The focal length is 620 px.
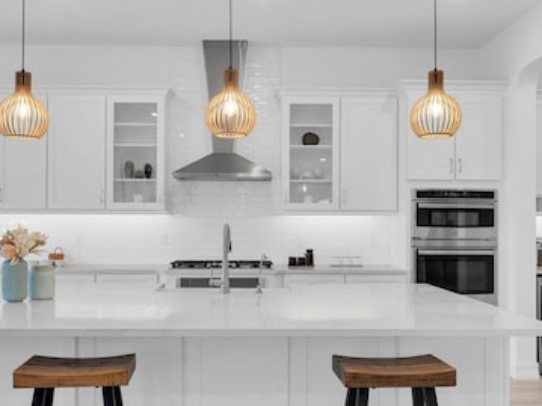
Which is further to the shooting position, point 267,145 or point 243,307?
point 267,145

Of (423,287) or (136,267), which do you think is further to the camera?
(136,267)

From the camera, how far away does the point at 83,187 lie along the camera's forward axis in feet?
17.7

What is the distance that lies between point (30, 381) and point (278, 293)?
4.72ft

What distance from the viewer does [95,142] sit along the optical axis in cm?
542

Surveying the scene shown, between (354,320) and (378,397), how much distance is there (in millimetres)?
499

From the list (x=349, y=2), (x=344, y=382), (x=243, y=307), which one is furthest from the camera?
(x=349, y=2)

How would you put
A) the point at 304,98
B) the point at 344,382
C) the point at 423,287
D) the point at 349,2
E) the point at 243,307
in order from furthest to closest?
the point at 304,98, the point at 349,2, the point at 423,287, the point at 243,307, the point at 344,382

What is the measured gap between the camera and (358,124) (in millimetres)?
5543

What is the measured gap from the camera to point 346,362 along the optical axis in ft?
7.77

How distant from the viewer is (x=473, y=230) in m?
5.30

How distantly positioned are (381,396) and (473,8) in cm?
333

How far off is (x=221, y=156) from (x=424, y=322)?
3.32 m

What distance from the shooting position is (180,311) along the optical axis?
2.62 metres

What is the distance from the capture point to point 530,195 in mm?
5279

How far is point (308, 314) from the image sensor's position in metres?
2.59

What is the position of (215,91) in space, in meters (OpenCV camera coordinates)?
(-0.51, -1.01, 5.65)

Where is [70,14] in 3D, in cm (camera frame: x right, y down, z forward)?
(-158, -149, 491)

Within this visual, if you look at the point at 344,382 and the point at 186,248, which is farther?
the point at 186,248

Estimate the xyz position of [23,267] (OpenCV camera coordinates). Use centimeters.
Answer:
(-114, 30, 284)

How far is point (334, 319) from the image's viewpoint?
247 cm

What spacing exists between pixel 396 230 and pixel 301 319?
3.35 meters

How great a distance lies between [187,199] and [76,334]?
3625 millimetres
